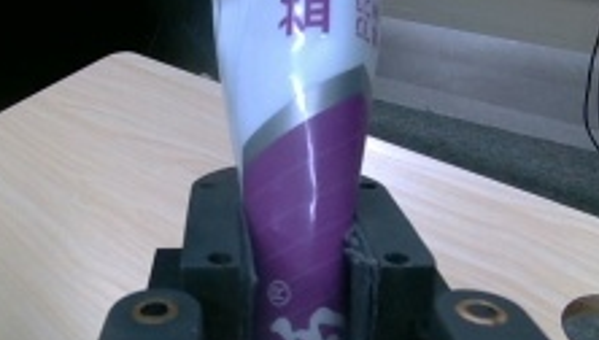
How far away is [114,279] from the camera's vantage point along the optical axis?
386 mm

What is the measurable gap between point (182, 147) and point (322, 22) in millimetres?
435

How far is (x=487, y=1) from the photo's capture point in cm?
148.3

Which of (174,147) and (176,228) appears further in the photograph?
(174,147)

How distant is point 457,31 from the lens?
1.58m

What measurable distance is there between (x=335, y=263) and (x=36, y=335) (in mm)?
330

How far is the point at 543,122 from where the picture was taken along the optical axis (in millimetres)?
1591

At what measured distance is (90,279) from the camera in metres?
0.39

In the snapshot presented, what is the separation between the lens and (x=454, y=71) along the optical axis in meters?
1.65

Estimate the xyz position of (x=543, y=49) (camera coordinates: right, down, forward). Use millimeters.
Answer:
(575, -285, 1477)

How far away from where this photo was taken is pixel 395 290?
77 millimetres

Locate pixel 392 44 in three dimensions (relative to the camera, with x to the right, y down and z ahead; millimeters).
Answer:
(258, -357, 1722)

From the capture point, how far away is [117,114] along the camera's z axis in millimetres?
561

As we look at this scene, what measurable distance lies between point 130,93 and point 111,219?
19.7cm

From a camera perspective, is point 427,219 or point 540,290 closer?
point 540,290

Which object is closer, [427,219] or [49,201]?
[427,219]

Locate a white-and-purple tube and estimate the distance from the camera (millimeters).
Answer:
[306, 114], 85 millimeters
